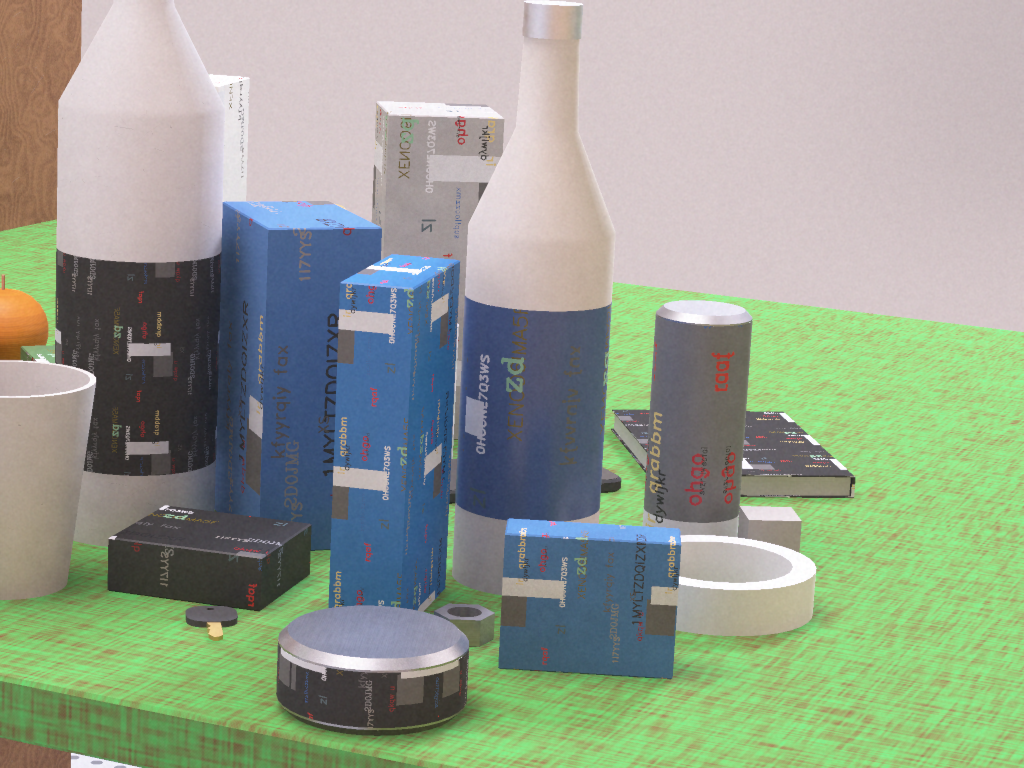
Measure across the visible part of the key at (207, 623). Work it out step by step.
Physical span ≈ 2.4 cm
Edges: (187, 623), (236, 623)
Span in the image = 236 − 187 = 49 px
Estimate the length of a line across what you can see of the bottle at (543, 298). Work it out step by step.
Physical span ≈ 7.4 cm
Edges: (465, 294), (611, 302)
Span in the image = √((611 − 465)² + (302 − 294)²) = 146 px
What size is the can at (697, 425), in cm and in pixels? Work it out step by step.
Physical span ≈ 12.8 cm
Edges: (690, 534), (705, 301)
Span in the image = √((705 − 690)² + (534 − 301)²) = 233 px
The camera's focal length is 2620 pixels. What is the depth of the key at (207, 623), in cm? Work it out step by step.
Distance from the camera = focal length × physical span / span in the image = 2620 × 2.4 / 49 = 128.3 cm
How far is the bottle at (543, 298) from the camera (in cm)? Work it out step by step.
Distance from the camera = focal length × physical span / span in the image = 2620 × 7.4 / 146 = 132.8 cm
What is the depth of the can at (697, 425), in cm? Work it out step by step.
Distance from the camera = focal length × physical span / span in the image = 2620 × 12.8 / 233 = 143.9 cm
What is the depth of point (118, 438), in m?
1.387
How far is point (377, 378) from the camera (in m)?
1.245
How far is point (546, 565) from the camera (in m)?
1.220
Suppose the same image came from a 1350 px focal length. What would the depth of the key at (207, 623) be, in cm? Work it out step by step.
Distance from the camera = focal length × physical span / span in the image = 1350 × 2.4 / 49 = 66.1 cm
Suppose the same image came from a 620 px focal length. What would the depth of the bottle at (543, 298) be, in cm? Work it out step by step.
Distance from the camera = focal length × physical span / span in the image = 620 × 7.4 / 146 = 31.4 cm
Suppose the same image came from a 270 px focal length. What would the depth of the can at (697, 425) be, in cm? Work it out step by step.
Distance from the camera = focal length × physical span / span in the image = 270 × 12.8 / 233 = 14.8 cm
